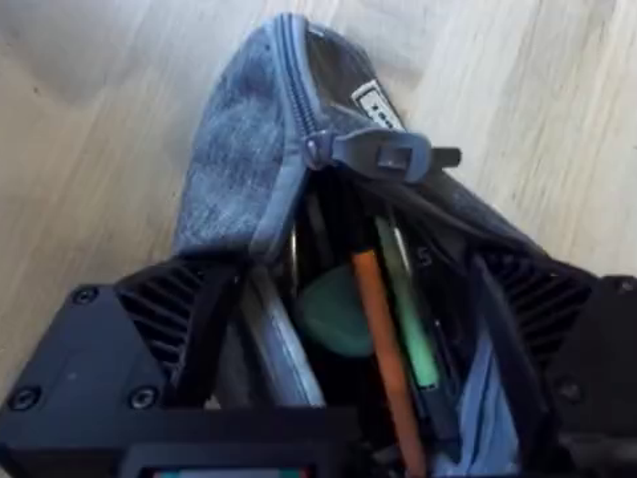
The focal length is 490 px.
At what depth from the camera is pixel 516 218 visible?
9.94 inches

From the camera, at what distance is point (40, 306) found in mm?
231

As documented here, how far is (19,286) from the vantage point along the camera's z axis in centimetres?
23.1

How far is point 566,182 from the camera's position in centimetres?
25.6

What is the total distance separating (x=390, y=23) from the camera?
25.5 cm

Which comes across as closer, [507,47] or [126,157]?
[126,157]

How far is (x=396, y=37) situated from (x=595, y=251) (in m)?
0.158

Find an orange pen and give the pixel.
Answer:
[378,348]

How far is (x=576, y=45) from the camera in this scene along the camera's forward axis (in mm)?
263

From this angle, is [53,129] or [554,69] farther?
[554,69]

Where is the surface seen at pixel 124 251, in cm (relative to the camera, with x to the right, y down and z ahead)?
(-9.1, 0.6, 23.5)

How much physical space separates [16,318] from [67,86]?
110 mm

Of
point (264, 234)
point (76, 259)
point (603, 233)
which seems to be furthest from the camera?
point (603, 233)

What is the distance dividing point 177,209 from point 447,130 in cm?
14.4

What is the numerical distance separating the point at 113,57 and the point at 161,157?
0.054m

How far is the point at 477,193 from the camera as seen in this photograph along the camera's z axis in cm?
25.1

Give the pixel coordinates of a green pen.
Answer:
[409, 331]

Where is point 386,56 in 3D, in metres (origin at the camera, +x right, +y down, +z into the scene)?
(0.036, -0.096, 0.253)

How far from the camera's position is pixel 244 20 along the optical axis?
248 millimetres
